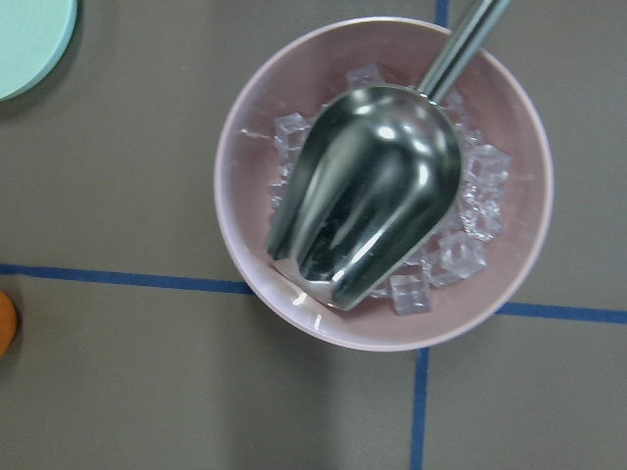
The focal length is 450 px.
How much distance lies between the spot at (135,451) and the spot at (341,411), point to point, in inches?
7.0
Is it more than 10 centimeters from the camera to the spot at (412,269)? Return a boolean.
true
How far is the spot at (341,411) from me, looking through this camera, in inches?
14.4
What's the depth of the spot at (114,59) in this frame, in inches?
15.6
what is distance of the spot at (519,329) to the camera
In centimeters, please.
35.6
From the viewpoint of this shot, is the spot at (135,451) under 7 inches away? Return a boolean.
false
